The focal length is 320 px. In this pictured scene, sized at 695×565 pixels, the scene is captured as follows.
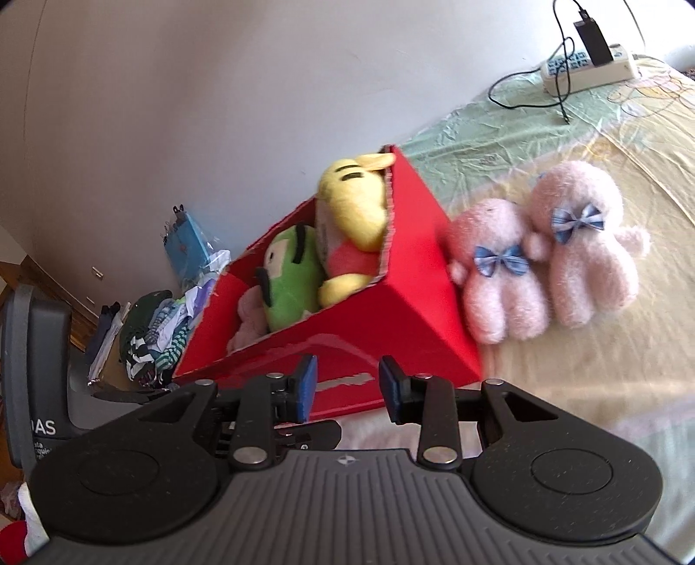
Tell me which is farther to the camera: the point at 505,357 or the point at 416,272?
the point at 505,357

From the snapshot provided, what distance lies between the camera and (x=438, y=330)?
0.626 ft

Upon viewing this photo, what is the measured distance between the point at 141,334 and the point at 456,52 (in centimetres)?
104.0

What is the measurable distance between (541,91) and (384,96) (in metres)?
0.321

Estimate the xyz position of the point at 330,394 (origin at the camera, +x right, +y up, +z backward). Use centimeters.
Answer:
(-1.5, -9.5, -26.0)

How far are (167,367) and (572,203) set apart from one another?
3.146 feet

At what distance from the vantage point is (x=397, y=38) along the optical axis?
0.492m

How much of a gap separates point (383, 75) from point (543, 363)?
59.8 centimetres

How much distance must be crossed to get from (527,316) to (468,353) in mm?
50

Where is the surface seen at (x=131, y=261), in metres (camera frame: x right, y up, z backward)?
(-0.994, 0.091, -1.253)

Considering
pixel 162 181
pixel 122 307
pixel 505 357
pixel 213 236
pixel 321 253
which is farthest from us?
pixel 122 307

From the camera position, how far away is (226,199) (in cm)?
88.5

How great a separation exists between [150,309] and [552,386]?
979 mm

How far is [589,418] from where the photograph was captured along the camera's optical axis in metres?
0.146

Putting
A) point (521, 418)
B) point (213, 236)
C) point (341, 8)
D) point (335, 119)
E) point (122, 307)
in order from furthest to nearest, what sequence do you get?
point (122, 307) → point (213, 236) → point (335, 119) → point (341, 8) → point (521, 418)

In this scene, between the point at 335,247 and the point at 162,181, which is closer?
the point at 335,247

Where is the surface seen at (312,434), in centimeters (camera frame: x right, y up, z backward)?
(-1.9, -8.3, -16.0)

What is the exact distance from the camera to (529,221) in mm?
221

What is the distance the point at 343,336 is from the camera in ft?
0.652

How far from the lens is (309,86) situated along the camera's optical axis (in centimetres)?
60.2

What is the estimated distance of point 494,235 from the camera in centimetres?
22.2

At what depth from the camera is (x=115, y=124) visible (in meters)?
0.720

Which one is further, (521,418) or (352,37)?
(352,37)
